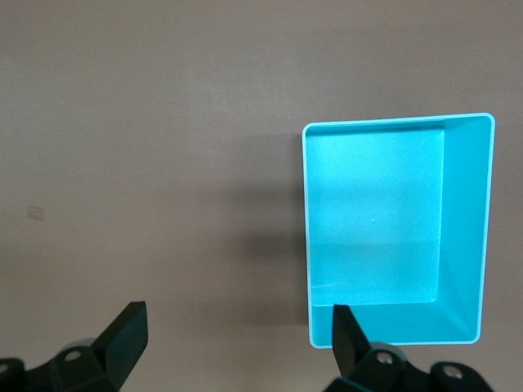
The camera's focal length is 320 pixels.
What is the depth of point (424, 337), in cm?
45.8
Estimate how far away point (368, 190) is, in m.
0.514
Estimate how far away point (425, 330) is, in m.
0.474
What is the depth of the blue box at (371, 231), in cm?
45.1
